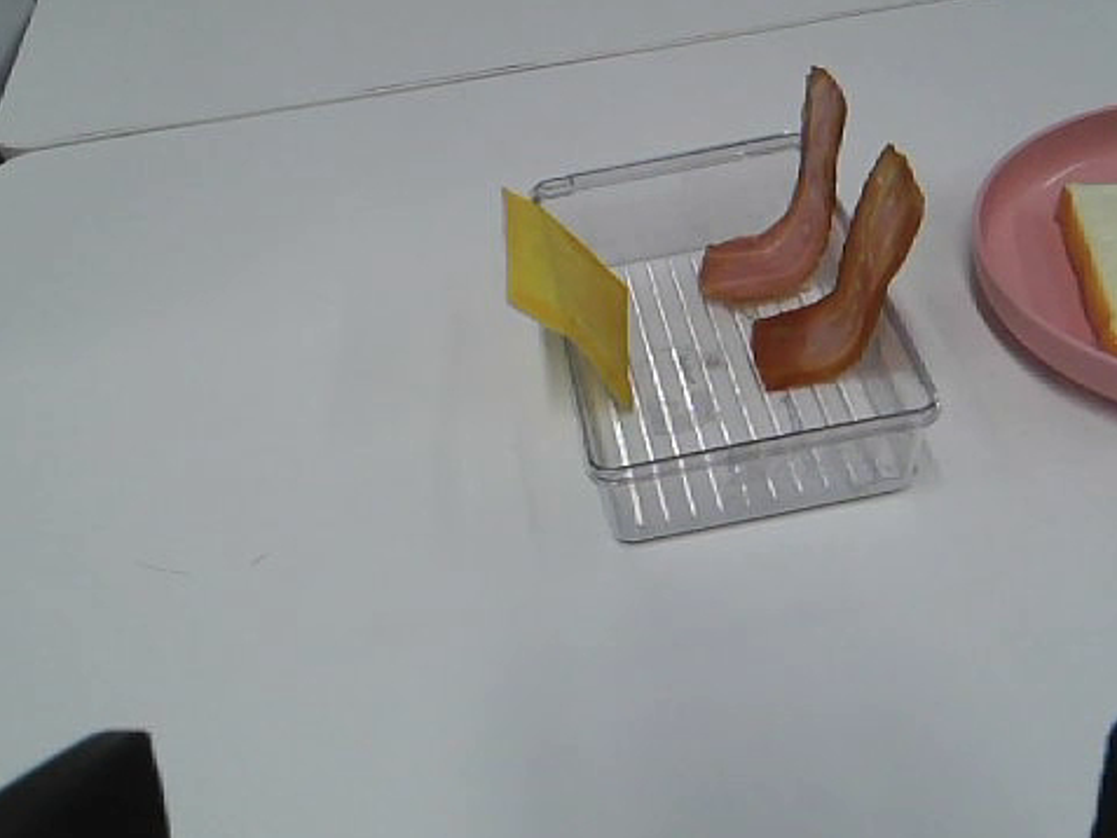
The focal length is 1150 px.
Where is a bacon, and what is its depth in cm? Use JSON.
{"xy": [813, 249], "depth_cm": 53.0}
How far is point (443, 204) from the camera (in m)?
0.61
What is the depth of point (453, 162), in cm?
64.0
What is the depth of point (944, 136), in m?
0.61
